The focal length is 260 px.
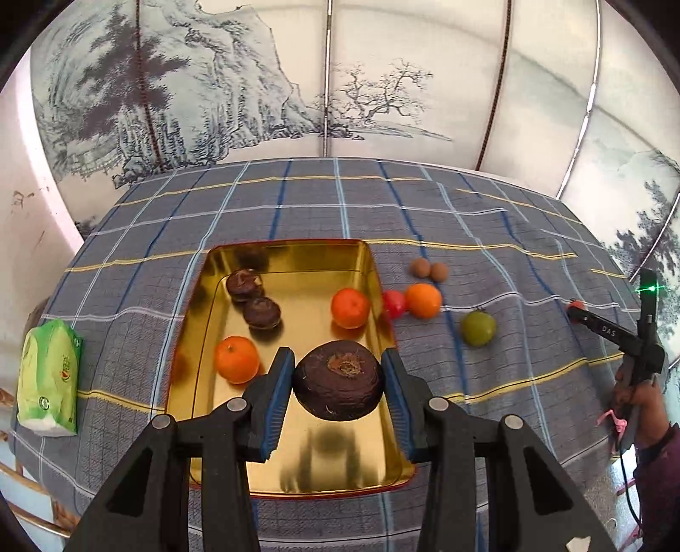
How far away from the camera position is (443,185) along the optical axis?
481 mm

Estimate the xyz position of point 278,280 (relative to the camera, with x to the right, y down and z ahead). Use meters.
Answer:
(-0.070, -0.008, 0.301)

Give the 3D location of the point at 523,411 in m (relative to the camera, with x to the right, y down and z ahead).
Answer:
(0.190, 0.127, 0.197)

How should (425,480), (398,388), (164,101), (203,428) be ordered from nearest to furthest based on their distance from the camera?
(203,428)
(398,388)
(425,480)
(164,101)

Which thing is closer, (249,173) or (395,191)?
(395,191)

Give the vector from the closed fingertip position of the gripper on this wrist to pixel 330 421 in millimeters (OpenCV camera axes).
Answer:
(-7, 78, 70)

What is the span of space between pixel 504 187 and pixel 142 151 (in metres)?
1.028

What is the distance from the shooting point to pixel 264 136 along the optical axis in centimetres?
61.2

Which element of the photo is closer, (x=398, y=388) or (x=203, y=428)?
(x=203, y=428)

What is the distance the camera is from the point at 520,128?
0.582 meters

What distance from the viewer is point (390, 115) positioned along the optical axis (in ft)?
1.974

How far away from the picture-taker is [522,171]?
703 mm

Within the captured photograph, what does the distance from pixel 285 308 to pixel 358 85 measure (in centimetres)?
62.1

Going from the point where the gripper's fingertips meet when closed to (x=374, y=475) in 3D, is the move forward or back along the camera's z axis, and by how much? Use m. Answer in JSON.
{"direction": "forward", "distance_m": 0.039}

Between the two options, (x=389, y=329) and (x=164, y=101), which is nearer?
(x=389, y=329)

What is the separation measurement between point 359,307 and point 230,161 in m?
0.644

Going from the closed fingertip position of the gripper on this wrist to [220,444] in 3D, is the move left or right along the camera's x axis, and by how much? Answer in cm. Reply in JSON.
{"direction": "left", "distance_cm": 3.2}

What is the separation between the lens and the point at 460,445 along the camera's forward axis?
5.6cm

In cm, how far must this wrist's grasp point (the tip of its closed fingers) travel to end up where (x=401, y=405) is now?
5.7

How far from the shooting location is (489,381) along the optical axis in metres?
0.221

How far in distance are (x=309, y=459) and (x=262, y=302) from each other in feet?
0.499

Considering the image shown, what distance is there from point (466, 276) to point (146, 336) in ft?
1.320

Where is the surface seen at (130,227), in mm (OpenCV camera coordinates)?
(-405, -118, 381)

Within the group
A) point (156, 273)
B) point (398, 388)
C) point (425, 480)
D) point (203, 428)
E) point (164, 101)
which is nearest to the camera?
point (203, 428)

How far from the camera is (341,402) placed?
0.299 ft

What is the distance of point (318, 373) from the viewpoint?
0.099m

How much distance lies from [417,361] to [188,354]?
0.211 m
